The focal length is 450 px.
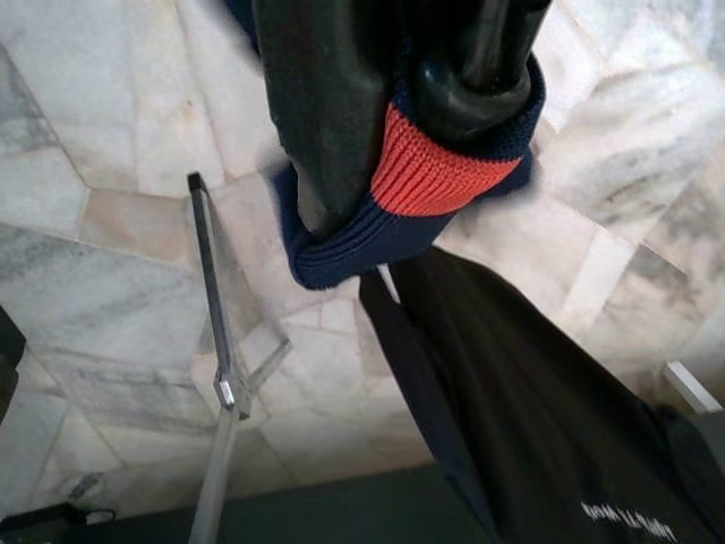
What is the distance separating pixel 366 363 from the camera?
1.11 meters

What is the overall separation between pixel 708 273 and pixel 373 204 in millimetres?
1304

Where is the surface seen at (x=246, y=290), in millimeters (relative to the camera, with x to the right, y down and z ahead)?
(-241, 26, 945)

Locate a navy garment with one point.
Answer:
(420, 170)

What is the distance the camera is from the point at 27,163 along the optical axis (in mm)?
758

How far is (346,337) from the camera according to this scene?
41.57 inches

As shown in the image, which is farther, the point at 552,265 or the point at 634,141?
the point at 552,265

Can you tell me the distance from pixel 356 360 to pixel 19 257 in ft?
2.35

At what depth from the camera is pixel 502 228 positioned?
3.031 ft

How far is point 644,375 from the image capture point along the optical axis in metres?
1.28

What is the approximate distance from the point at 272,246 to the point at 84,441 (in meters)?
0.74

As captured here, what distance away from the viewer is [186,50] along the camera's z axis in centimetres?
68.6

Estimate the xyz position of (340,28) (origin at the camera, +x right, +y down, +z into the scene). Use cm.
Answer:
(-0.4, -4.1, 7.5)

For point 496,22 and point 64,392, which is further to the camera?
point 64,392

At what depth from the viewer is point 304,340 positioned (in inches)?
41.14

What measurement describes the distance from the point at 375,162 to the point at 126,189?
33.70 inches

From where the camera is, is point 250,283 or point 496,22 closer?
point 496,22

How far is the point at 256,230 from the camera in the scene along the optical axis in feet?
2.86
